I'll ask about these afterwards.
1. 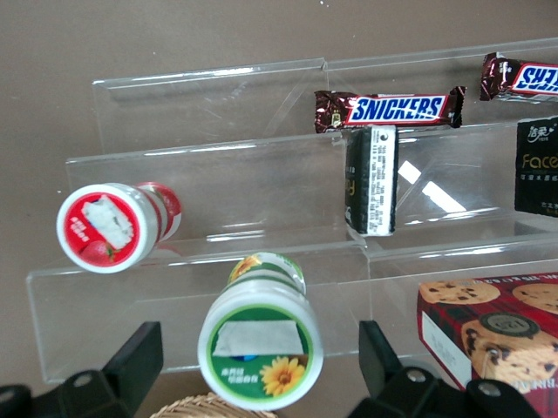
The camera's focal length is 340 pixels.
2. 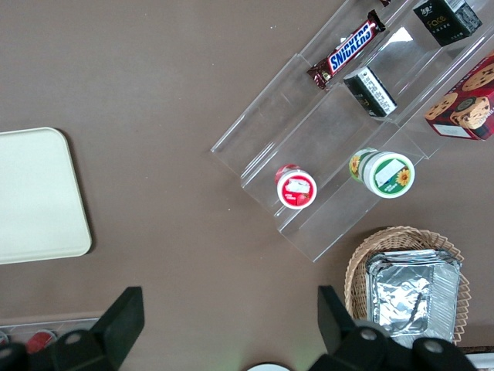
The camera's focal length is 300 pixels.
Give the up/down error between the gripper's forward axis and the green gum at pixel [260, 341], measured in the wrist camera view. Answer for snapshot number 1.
Down 0.001 metres.
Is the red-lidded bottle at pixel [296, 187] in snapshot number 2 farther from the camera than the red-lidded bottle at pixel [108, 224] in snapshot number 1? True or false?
True.
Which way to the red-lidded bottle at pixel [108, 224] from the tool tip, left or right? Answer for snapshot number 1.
Left.
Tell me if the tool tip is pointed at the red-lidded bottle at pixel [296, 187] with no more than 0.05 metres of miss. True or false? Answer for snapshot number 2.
False.
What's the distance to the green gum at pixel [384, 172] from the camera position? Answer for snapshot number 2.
0.347 metres.
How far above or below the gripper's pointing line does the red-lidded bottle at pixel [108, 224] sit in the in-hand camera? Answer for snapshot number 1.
Up 0.039 metres.
